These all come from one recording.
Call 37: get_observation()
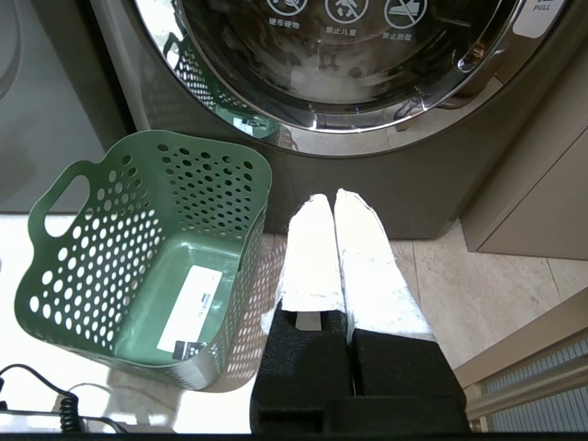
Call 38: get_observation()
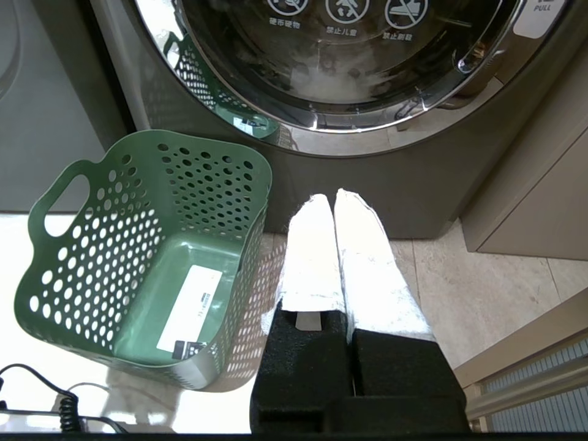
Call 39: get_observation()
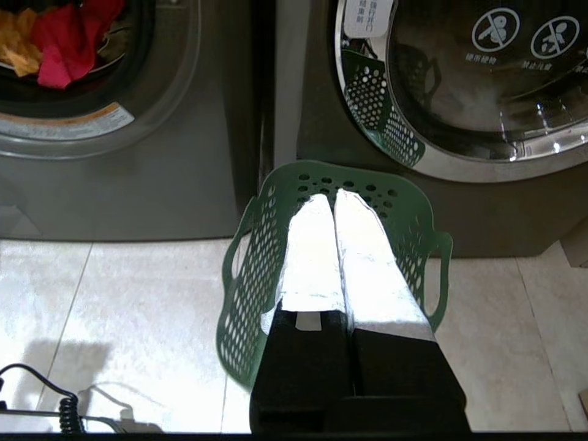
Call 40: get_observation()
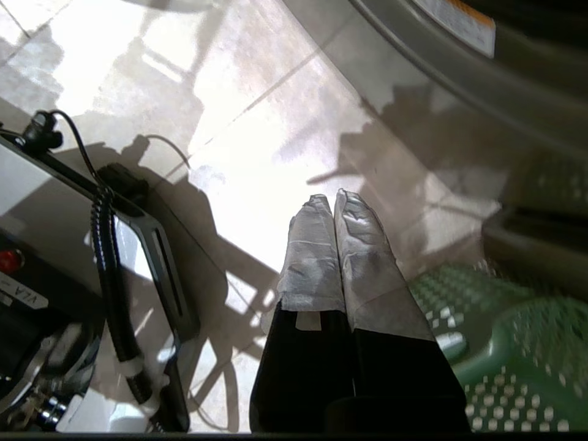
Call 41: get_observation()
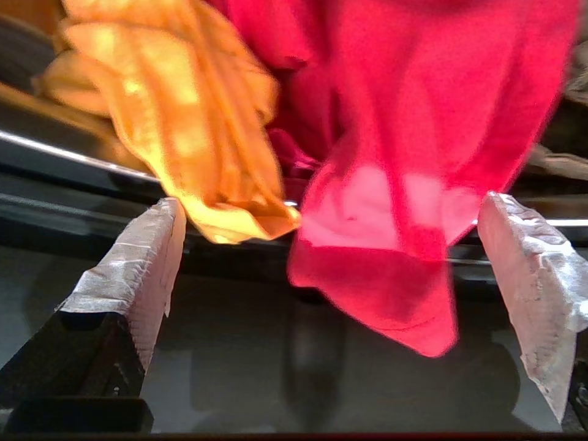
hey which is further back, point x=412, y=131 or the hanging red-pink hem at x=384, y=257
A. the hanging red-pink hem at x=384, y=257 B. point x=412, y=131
A.
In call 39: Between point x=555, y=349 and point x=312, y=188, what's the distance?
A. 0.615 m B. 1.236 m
A.
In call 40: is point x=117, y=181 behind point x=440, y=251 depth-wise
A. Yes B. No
B.
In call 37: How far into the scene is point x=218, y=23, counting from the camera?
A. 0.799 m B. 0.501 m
B.
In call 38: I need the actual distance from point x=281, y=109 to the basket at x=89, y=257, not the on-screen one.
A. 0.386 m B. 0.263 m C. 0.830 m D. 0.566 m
A.
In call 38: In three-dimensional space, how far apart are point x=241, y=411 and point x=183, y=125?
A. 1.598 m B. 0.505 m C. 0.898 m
B.
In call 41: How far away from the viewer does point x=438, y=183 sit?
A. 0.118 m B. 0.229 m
A.
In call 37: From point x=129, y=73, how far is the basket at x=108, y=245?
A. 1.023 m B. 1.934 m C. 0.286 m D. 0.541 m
C.
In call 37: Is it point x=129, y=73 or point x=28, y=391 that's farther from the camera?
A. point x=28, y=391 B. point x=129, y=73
A.
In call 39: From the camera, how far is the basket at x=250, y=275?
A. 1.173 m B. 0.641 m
B.
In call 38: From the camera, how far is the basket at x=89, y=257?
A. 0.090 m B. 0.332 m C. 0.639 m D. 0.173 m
C.
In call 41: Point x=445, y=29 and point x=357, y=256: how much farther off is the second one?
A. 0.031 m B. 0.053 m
A.
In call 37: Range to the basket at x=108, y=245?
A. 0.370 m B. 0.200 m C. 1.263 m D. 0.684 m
D.
